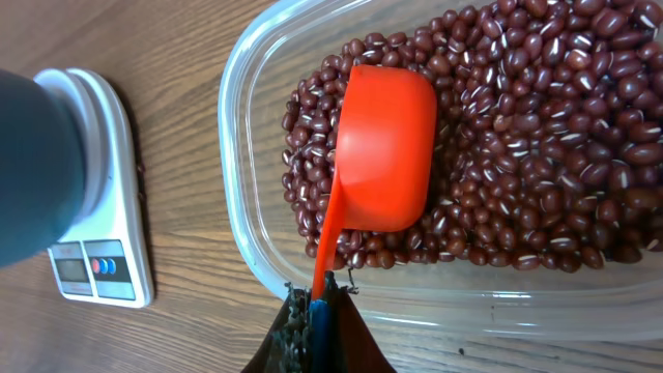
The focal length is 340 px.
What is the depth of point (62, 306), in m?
0.39
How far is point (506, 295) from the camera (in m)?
0.16
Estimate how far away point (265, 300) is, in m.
0.23
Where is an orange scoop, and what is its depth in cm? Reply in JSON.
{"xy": [385, 139], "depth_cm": 10.6}
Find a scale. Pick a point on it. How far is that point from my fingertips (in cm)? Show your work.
Where the fingertips would meet: at (328, 308), depth ≈ 9.5 cm
Scale: at (97, 254), depth ≈ 30.3 cm
Forward = object depth − fingertip depth = 30.3 − 9.5 = 20.8 cm
Right of the fingertips ≈ -20.9 cm
Down from the fingertips ≈ 2.8 cm
Straight-line distance = √(forward² + right² + down²) = √(20.8² + (-20.9)² + 2.8²) = 29.6 cm
